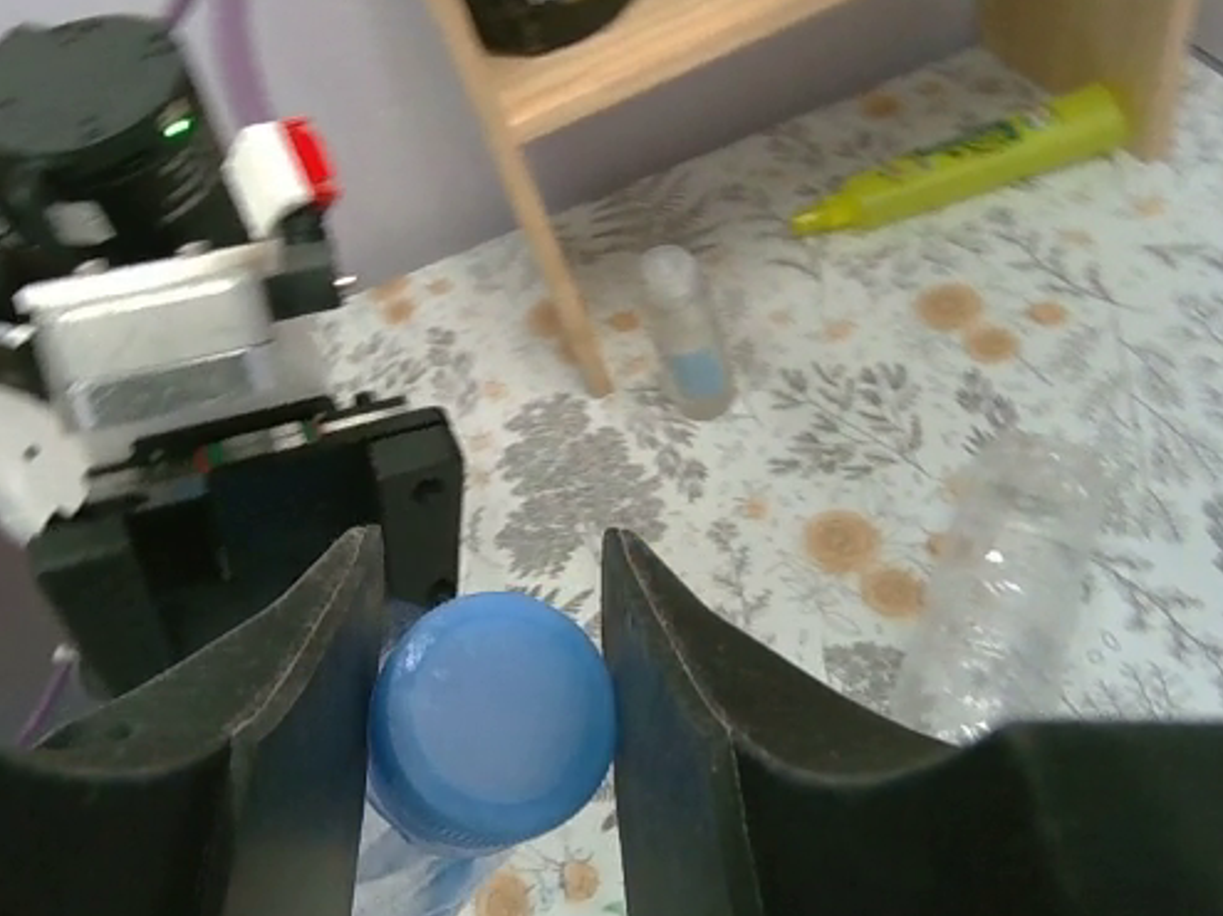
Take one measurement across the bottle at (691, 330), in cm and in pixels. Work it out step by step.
Real size: about 3.7 cm
Edge pixels: (654, 341), (716, 324)
Size in pixels = sqrt((716 - 654)^2 + (341 - 324)^2) = 64 px
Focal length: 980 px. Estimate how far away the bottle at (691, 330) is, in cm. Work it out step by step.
Depth = focal length * real size / size in pixels = 980 * 3.7 / 64 = 56.7 cm
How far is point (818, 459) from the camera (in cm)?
56.3
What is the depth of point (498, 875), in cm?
47.5
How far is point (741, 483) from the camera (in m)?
0.571
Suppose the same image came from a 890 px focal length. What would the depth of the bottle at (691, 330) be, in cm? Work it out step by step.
Depth = focal length * real size / size in pixels = 890 * 3.7 / 64 = 51.5 cm
